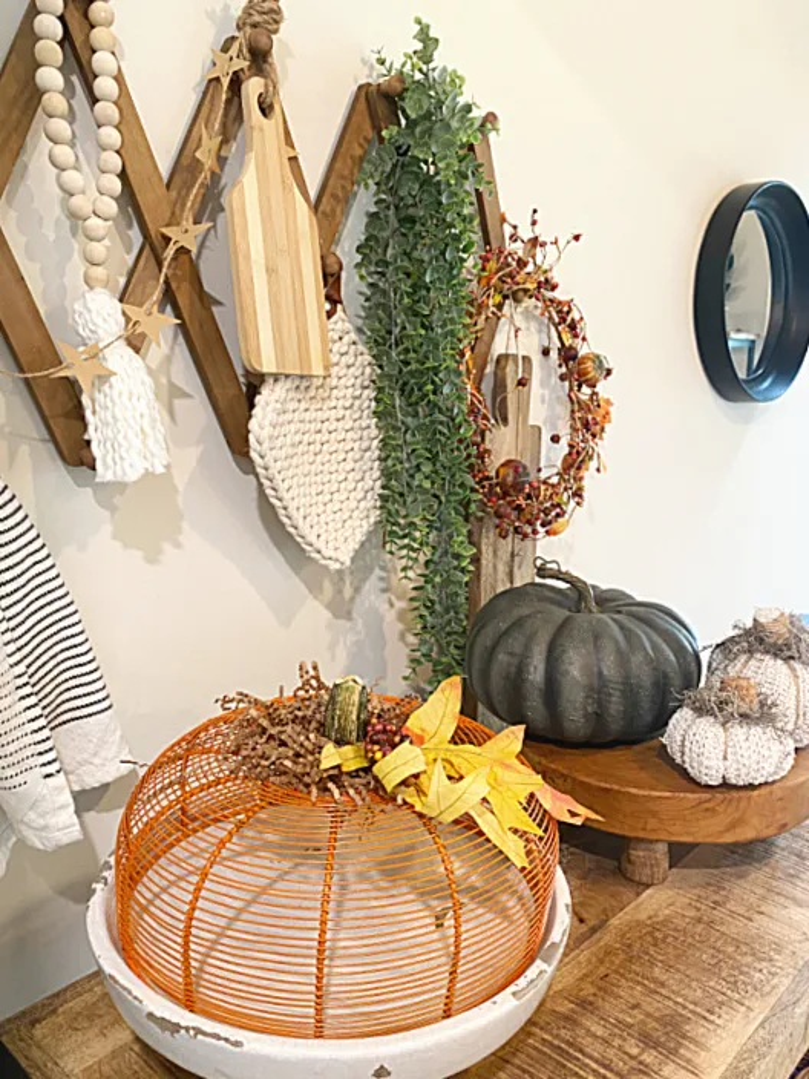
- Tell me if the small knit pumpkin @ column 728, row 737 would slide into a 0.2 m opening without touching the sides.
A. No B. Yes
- B. Yes
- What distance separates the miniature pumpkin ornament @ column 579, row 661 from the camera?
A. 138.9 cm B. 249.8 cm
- A. 138.9 cm
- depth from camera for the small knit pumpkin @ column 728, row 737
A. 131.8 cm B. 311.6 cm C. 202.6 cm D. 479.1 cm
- A. 131.8 cm
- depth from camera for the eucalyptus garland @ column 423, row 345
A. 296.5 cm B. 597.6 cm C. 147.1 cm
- C. 147.1 cm
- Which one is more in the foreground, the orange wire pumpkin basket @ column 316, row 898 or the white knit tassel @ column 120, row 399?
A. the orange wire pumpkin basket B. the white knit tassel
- A. the orange wire pumpkin basket
